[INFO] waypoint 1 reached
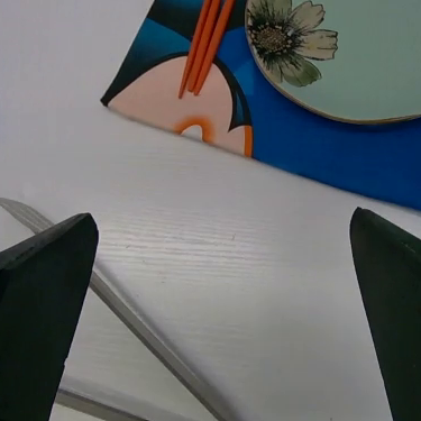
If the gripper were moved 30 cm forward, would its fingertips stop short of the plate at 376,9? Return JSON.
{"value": false}

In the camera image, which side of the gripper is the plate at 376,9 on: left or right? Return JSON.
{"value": "right"}

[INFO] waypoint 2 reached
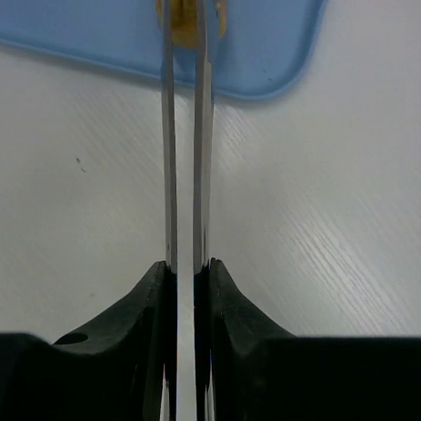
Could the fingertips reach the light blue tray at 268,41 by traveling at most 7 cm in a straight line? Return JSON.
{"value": false}

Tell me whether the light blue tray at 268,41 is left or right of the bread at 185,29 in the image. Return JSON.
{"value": "right"}

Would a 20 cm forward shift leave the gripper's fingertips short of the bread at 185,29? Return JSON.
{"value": false}

